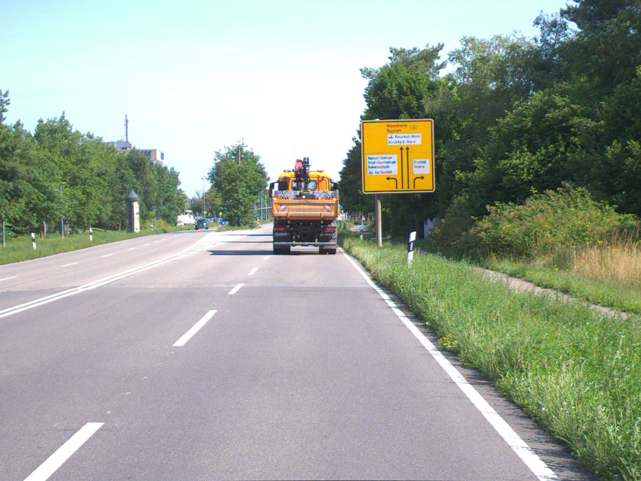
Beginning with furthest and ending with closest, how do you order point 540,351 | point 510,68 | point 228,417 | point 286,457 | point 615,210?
1. point 510,68
2. point 615,210
3. point 540,351
4. point 228,417
5. point 286,457

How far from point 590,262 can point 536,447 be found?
23919 millimetres

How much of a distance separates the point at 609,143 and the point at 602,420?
129 feet

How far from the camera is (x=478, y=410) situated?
10943mm

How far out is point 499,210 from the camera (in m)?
51.0

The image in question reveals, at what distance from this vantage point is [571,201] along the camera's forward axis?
144 feet

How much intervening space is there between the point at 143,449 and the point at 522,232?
34.4 m

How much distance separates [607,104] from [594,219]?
1032 centimetres

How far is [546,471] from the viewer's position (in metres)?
8.40

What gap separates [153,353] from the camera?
15.3m

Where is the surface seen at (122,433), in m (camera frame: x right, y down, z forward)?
(-1.42, 1.37, 9.87)

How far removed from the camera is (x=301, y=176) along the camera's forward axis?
57.2 m

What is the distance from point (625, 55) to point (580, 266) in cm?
2130

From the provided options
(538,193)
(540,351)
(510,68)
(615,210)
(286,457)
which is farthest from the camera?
(510,68)

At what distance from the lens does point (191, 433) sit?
9.74 metres

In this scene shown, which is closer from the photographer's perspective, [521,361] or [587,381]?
[587,381]

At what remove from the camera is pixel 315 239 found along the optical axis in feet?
176

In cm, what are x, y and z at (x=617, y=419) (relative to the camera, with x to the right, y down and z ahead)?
(176, 105, 813)

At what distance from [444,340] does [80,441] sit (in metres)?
8.35

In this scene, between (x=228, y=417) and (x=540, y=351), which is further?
(x=540, y=351)

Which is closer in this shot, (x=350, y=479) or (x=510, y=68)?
(x=350, y=479)

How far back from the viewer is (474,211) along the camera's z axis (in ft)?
194

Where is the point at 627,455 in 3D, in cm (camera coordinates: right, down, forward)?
(164, 114, 731)
